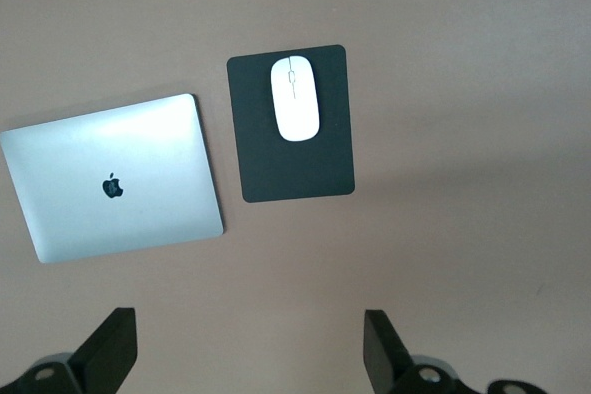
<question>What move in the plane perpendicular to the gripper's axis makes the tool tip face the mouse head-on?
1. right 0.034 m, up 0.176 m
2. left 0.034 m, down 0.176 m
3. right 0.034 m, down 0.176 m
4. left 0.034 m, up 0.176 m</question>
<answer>1.</answer>
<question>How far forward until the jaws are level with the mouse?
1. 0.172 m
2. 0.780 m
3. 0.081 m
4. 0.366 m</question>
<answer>4.</answer>
